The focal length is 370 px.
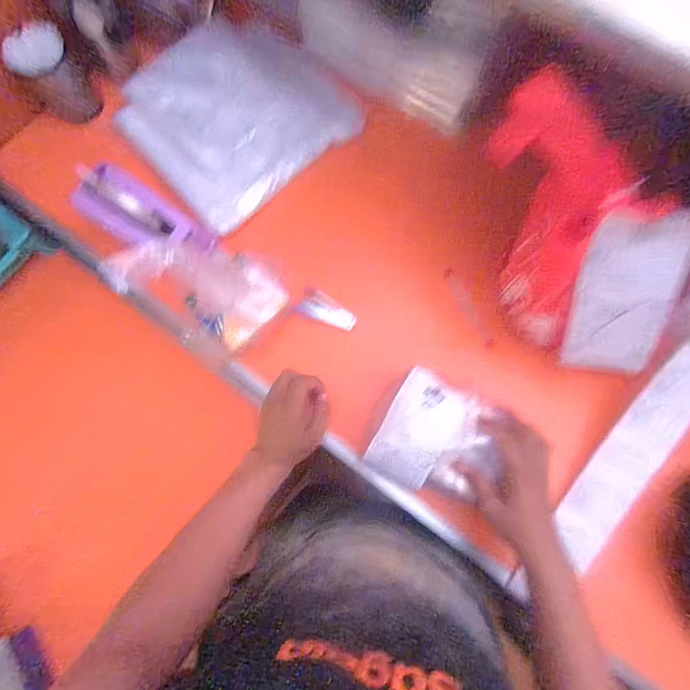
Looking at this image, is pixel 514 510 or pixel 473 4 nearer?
pixel 514 510

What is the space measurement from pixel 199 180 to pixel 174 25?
0.938 ft

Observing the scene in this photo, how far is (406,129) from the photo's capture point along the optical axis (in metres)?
0.605

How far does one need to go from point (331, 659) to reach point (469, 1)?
753 mm

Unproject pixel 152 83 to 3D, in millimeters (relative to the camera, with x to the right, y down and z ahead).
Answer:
(-317, -429, 605)

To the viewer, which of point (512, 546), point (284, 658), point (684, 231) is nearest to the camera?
point (284, 658)

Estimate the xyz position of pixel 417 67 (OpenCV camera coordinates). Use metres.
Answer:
(0.109, -0.417, 0.556)

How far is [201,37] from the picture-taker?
62.2 cm

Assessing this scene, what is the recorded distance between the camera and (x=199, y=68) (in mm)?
613

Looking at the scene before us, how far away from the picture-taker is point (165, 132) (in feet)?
1.885

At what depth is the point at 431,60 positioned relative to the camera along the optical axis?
549 millimetres

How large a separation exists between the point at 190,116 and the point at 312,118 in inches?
7.64

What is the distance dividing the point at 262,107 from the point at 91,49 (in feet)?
0.919

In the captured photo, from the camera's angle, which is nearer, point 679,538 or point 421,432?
point 421,432

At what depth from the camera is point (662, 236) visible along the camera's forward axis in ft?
1.051

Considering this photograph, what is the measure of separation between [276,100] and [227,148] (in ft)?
0.409

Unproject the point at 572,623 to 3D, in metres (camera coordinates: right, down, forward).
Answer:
(0.214, 0.263, 0.350)

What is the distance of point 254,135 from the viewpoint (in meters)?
0.593

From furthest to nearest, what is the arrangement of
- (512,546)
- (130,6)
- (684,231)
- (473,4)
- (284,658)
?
(130,6), (473,4), (512,546), (684,231), (284,658)

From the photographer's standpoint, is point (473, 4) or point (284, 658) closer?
point (284, 658)

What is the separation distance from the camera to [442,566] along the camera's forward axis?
1.396ft

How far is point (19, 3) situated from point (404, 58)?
54.0 centimetres

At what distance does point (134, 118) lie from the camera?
58.1 cm
